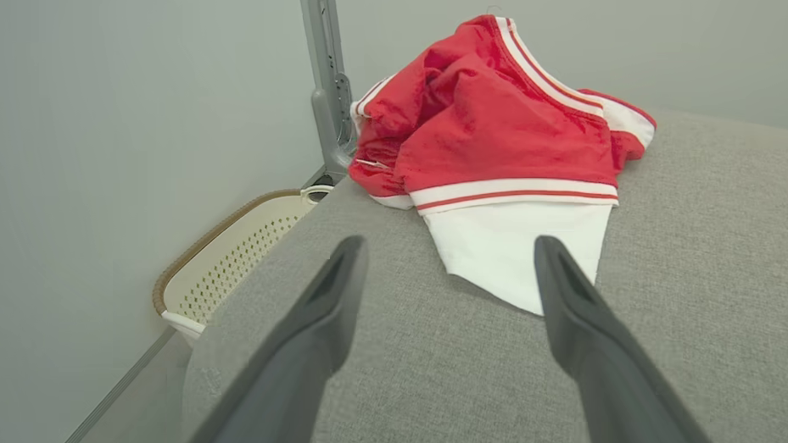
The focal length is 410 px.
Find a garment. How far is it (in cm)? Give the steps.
Pixel: (498, 129)
Opposite edges: (383, 79), (605, 233)
Size in the image = √((605 - 383)² + (233 - 79)²) = 270 px
True size ≈ 21.5 cm
Distance = focal length × true size / size in the image = 410 × 21.5 / 270 = 32.6 cm
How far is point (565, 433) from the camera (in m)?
0.20
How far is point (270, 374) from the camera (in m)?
0.07
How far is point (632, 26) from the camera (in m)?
0.70
